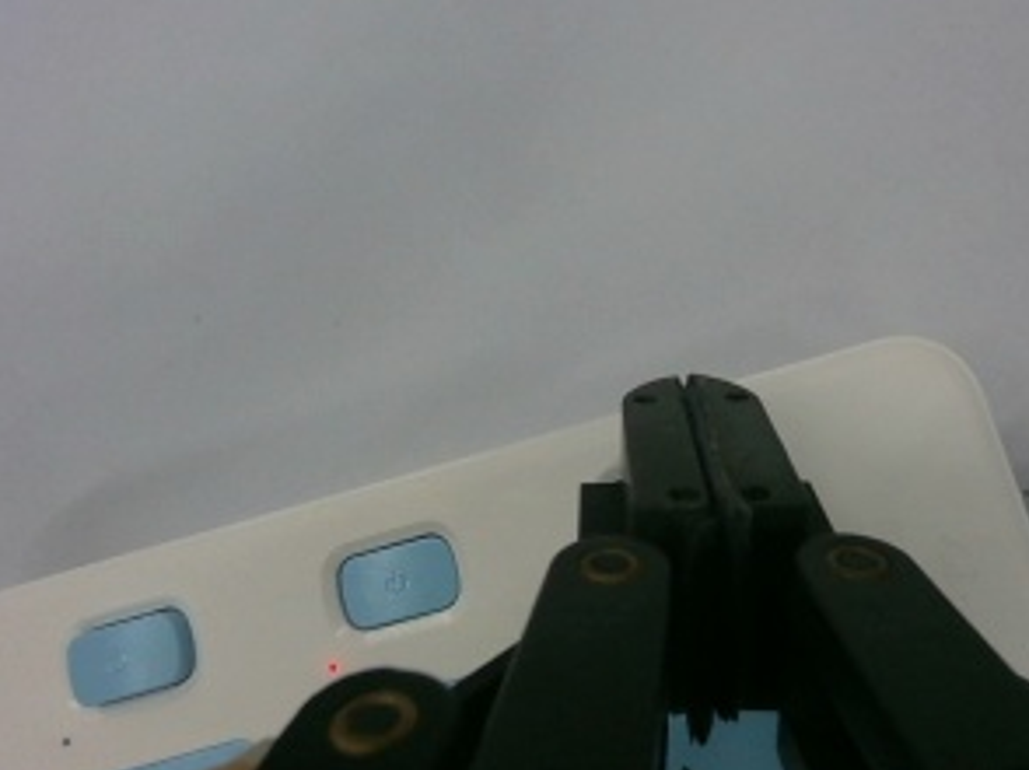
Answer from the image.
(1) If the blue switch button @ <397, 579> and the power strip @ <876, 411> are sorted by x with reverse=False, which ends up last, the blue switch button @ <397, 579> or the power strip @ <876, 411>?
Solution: the power strip
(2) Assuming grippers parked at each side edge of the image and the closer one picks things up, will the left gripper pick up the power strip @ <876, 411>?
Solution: no
